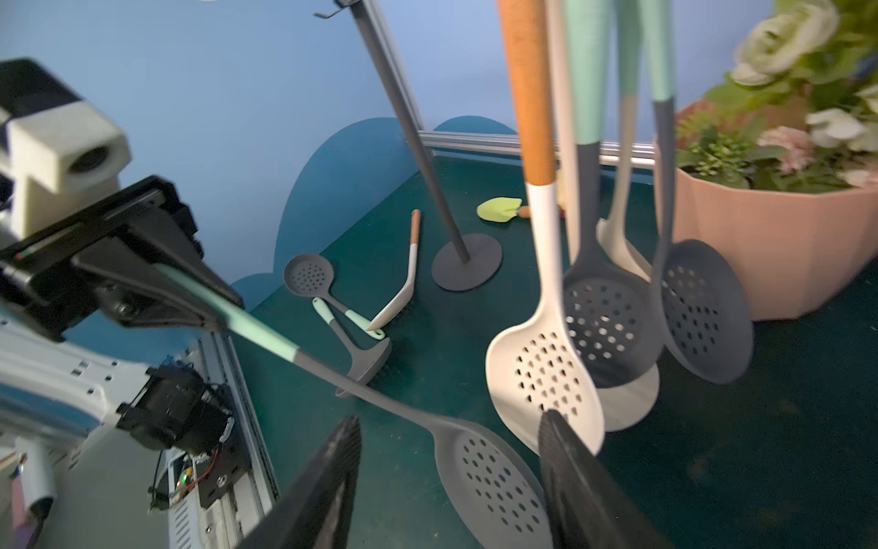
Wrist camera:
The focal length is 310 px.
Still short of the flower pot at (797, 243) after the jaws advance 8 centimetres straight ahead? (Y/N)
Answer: Y
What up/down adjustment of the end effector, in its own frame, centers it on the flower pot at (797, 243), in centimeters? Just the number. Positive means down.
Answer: 2.0
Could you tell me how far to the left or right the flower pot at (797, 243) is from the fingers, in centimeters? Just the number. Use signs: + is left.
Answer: -30.0
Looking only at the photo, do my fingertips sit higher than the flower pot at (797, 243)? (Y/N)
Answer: N
